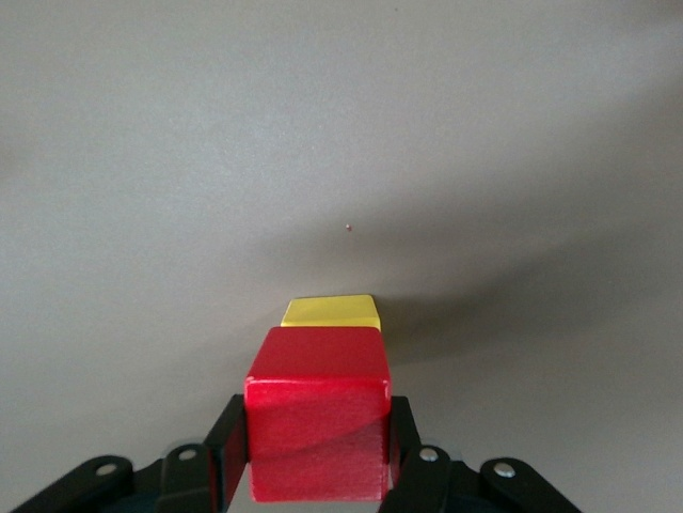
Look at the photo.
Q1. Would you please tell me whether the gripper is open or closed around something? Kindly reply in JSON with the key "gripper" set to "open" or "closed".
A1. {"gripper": "closed"}

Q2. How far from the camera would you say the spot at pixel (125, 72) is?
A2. Maybe 22.8 centimetres.

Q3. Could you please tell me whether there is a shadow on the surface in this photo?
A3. Yes, a soft dark shadow falls across the surface.

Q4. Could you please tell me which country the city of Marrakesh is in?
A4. Morocco

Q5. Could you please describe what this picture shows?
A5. A black gripper holds a red block right by a yellow block on a plain grey surface, with a tiny reddish speck beyond them.

